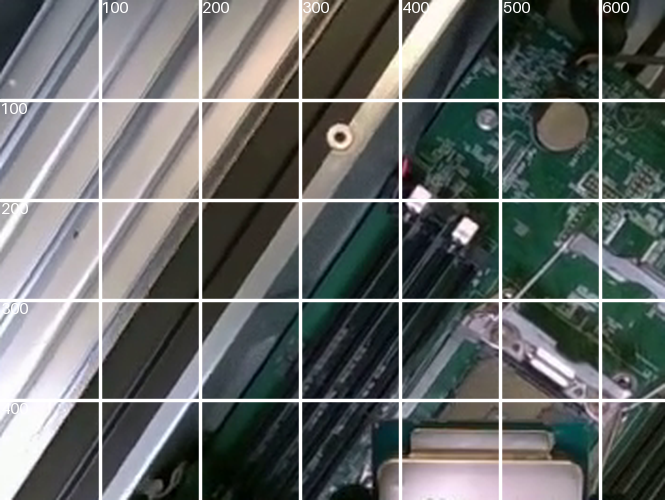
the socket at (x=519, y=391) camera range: 27.8 centimeters
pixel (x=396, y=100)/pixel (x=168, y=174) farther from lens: pixel (x=168, y=174)
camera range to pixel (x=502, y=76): 28.1 centimeters
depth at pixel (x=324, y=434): 29.0 centimeters
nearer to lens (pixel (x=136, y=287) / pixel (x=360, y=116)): pixel (x=360, y=116)
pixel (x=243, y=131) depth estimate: 32.3 centimeters
